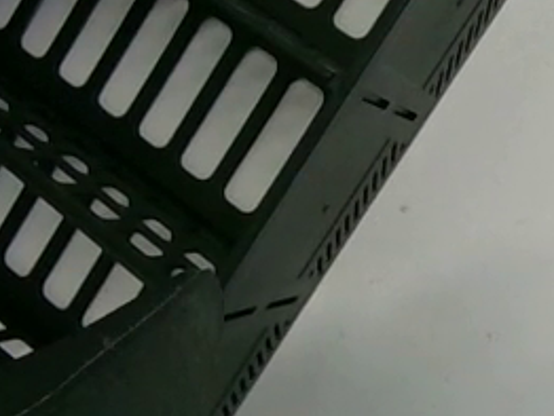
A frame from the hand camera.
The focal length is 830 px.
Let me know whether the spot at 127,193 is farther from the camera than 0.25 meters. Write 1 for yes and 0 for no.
1
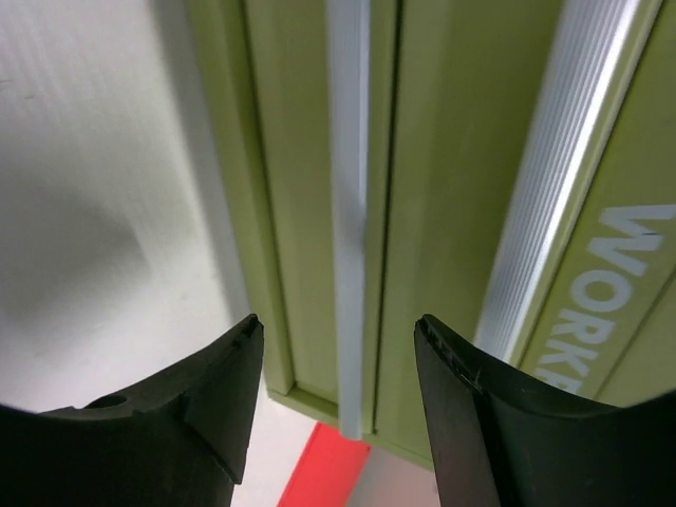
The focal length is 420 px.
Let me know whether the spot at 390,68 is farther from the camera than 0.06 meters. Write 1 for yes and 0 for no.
1
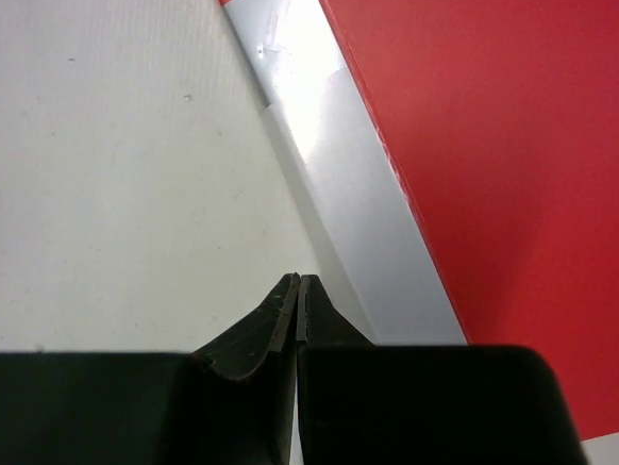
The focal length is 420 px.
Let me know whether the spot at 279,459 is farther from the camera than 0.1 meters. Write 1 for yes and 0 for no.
0
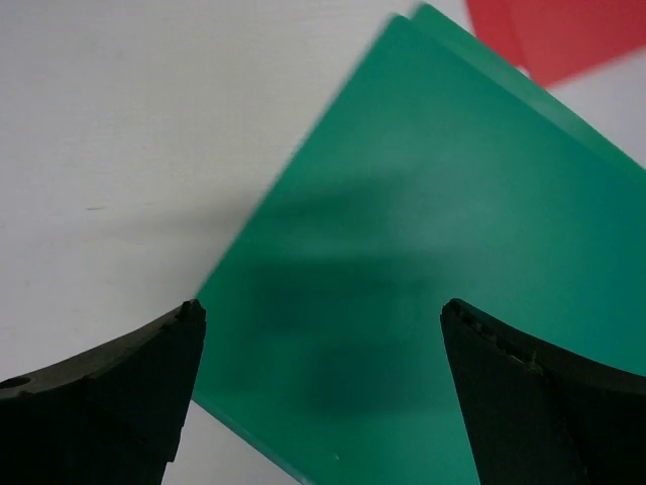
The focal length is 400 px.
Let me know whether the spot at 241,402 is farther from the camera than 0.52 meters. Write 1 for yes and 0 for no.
0
